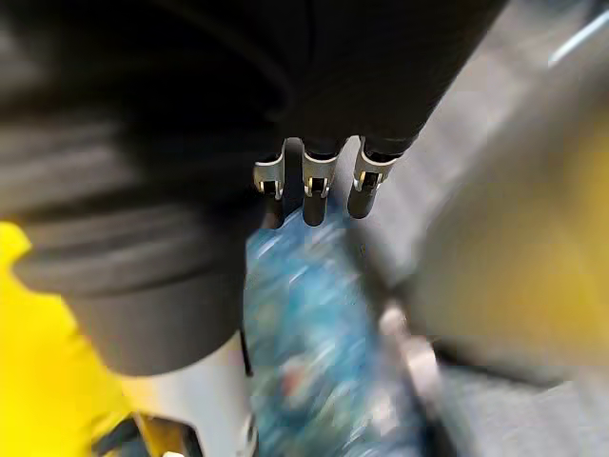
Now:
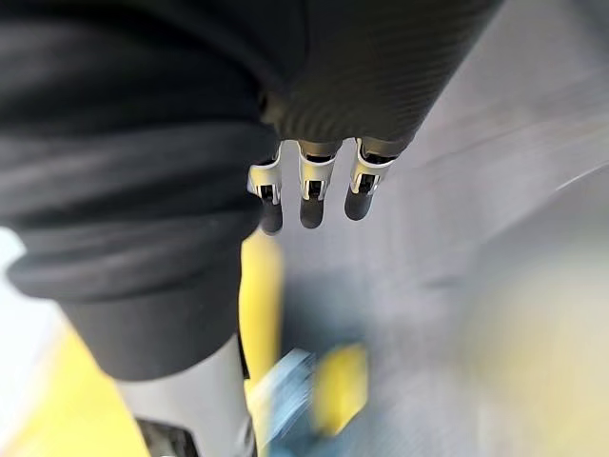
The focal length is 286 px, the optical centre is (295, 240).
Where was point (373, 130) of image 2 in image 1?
on the gripper
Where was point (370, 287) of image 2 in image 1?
[402, 235]
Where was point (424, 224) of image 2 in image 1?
[440, 158]
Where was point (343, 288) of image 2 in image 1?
[371, 245]
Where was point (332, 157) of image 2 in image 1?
on the gripper
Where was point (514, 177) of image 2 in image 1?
[513, 93]
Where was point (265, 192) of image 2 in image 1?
on the gripper
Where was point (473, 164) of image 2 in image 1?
[469, 91]
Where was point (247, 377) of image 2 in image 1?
on the gripper
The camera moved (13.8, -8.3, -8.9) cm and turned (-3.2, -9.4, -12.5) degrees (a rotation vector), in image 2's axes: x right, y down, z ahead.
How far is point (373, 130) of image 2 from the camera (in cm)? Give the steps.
Match in image 1: it moves with the camera, so can't triangulate
Depth by eye ≈ 8.8 cm
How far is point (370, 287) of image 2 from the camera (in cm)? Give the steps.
Match in image 1: (402, 235)
Lens distortion: small
Without the rotation = (402, 235) rotated by (3.2, 9.4, 12.5) degrees = (459, 249)
Parallax in x = 459 - 370 = 89 px
Pixels from centre = 459 - 295 = 164 px
Depth = (focal length · move right - pixels from centre · move ahead) / parallax = (286 · 13.8 - 164 · (-8.9)) / 89 = (3946.8 - (-1459.6)) / 89 = 5406.4 / 89 = 60.7 cm
